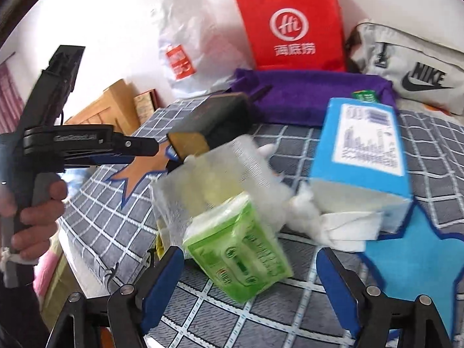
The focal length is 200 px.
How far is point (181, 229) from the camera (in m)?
0.148
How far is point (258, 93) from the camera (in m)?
0.411
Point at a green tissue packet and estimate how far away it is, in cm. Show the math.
Position in the image: (240, 251)
Endpoints: (202, 270), (272, 229)
Size in the image = √((272 - 202)² + (270 - 229)²) = 81 px
Actual size ≈ 5.2 cm
Depth = focal length × actual size / size in the image = 200 × 5.2 / 81 = 12.8 cm
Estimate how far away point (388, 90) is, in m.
0.270
